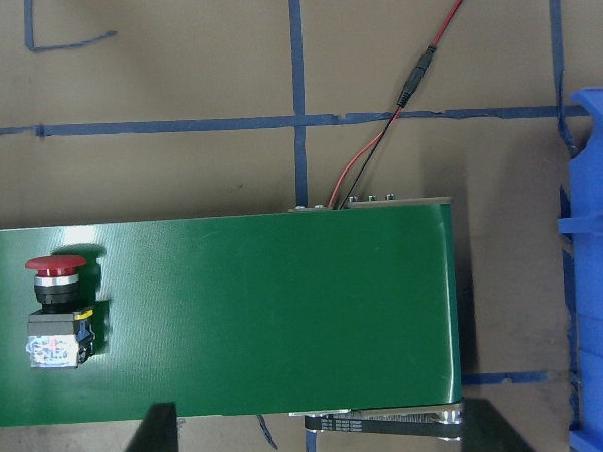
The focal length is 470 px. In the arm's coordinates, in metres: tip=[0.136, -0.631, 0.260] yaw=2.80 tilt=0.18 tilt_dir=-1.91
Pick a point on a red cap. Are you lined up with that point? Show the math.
Red cap: pixel (52, 266)
Where the gripper would land: (300, 335)
Offset right in the image ≈ -0.178 m
Offset up in the image ≈ 0.056 m
Image right, in the arm's axes = (cos(yaw), sin(yaw)) = (cos(2.80), sin(2.80)) = (-0.942, 0.335)
Image up, in the arm's axes = (-sin(yaw), cos(yaw)) = (-0.335, -0.942)
Move = offset right × image right + offset up × image up = -0.178 × (-0.942, 0.335) + 0.056 × (-0.335, -0.942) = (0.149, -0.112) m
New position = tip + move = (0.136, -0.631) + (0.149, -0.112) = (0.285, -0.743) m
Length of the move = √(0.149² + (-0.112)²) = 0.186 m
Lined up (within 0.02 m)? 0.186 ≥ 0.02, so no
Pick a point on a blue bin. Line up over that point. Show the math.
Blue bin: pixel (584, 224)
Where the gripper would land: (300, 335)
Offset right in the image ≈ 0.233 m
Offset up in the image ≈ 0.083 m
Image right, in the arm's axes = (cos(yaw), sin(yaw)) = (cos(2.80), sin(2.80)) = (-0.942, 0.335)
Image up, in the arm's axes = (-sin(yaw), cos(yaw)) = (-0.335, -0.942)
Move = offset right × image right + offset up × image up = 0.233 × (-0.942, 0.335) + 0.083 × (-0.335, -0.942) = (-0.247, 0.000) m
New position = tip + move = (0.136, -0.631) + (-0.247, 0.000) = (-0.111, -0.631) m
Length of the move = √((-0.247)² + 0.000²) = 0.247 m
Already lined up (within 0.02 m)? 0.247 ≥ 0.02, so no
